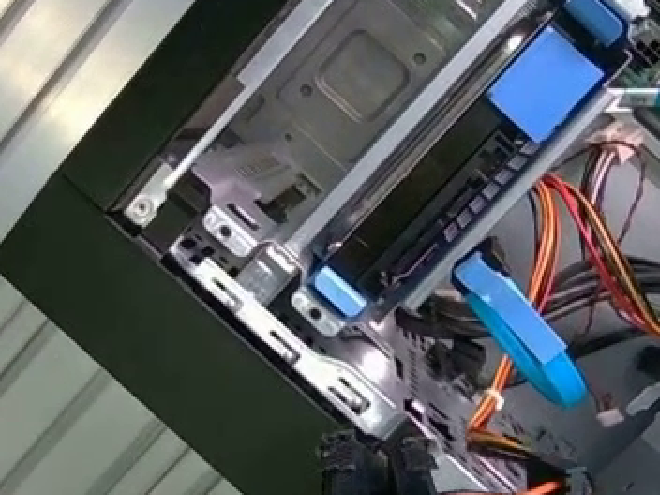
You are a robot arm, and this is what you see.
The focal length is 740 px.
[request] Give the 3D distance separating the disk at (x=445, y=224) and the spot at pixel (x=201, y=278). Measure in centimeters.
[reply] 7.4 cm
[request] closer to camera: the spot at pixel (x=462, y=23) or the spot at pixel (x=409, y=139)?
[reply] the spot at pixel (x=409, y=139)
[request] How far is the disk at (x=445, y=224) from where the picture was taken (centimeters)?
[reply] 22.3 cm
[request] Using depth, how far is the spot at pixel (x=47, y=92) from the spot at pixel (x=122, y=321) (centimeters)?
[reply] 21.7 cm
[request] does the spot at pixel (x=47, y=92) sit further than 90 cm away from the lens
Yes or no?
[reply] no
